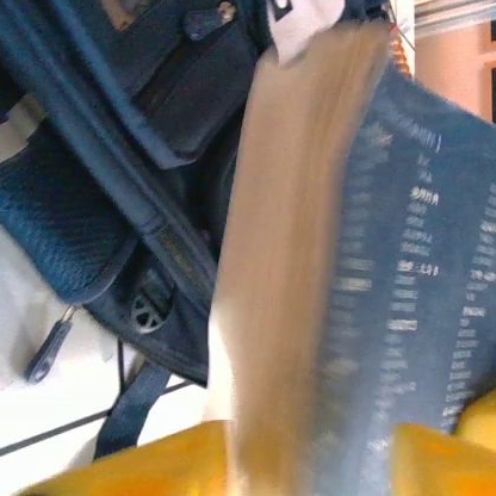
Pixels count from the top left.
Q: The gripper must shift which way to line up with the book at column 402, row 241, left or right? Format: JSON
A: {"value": "right"}
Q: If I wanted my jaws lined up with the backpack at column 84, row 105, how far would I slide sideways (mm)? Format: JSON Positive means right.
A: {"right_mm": -86}
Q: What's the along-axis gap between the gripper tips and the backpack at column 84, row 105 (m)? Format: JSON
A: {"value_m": 0.123}
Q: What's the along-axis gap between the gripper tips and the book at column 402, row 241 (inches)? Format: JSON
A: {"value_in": 1.5}
